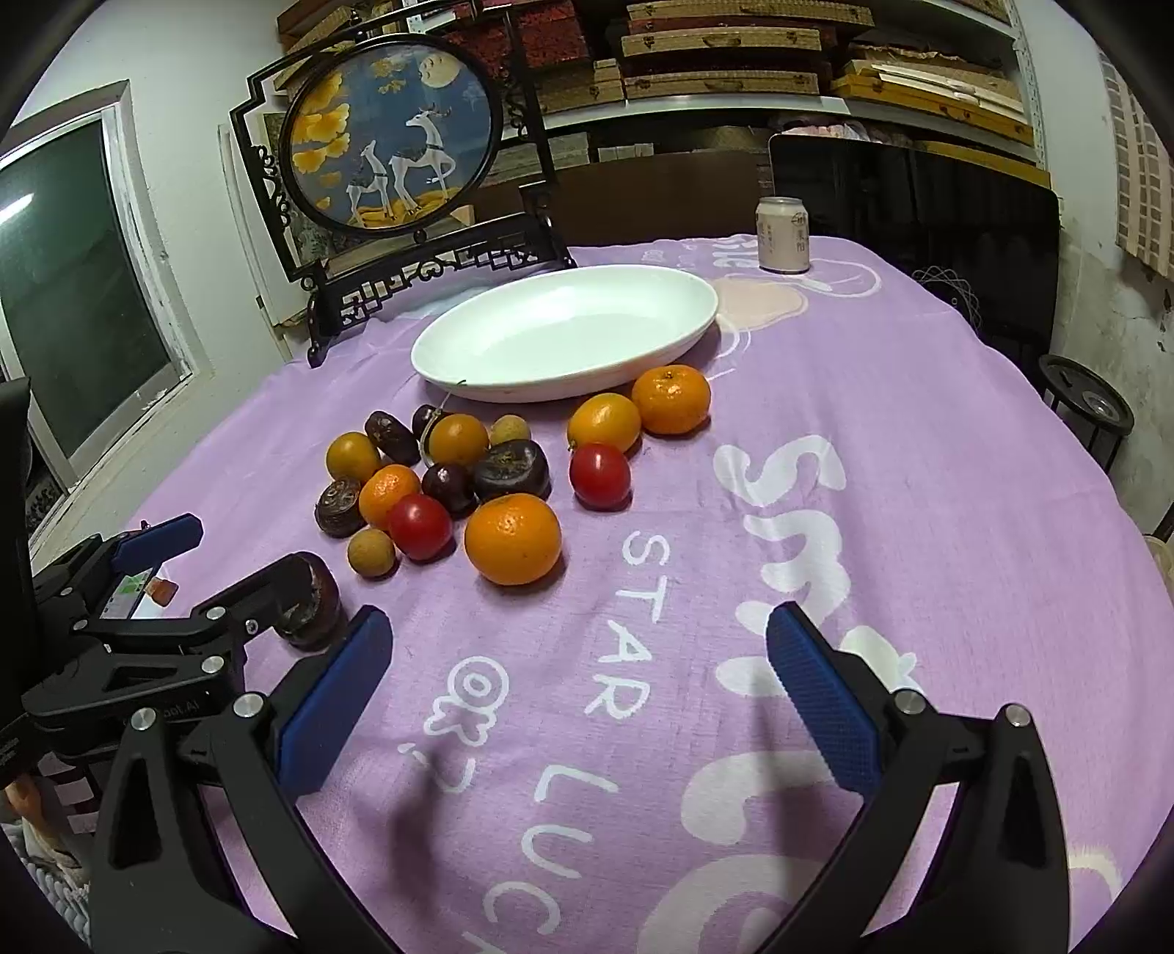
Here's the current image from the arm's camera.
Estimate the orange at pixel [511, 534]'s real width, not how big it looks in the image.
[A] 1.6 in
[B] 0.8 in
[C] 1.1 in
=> [A] 1.6 in
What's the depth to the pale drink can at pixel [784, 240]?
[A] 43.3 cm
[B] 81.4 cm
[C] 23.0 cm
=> [A] 43.3 cm
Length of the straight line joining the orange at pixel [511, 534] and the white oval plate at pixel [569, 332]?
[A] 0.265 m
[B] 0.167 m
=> [A] 0.265 m
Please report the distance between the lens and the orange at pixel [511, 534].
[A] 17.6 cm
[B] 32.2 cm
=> [A] 17.6 cm
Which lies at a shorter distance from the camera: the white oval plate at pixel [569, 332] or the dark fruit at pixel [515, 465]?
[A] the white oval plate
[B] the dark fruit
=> [B] the dark fruit
